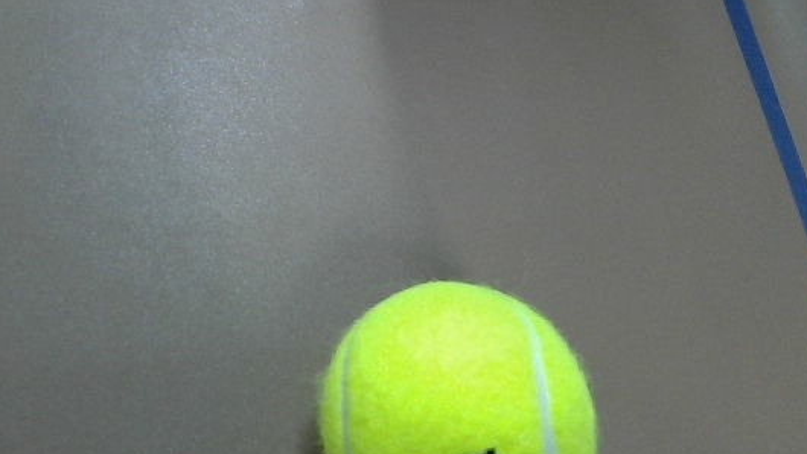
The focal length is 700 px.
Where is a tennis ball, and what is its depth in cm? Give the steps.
Location: (457, 410)
Opposite edges: (320, 401), (591, 401)
Span in the image = 591 - 320 = 271 px
Real span ~ 6.8 cm
Depth = focal length * real span / span in the image = 700 * 6.8 / 271 = 17.6 cm
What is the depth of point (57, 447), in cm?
19.7
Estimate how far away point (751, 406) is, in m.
0.249
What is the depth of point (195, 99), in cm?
25.0
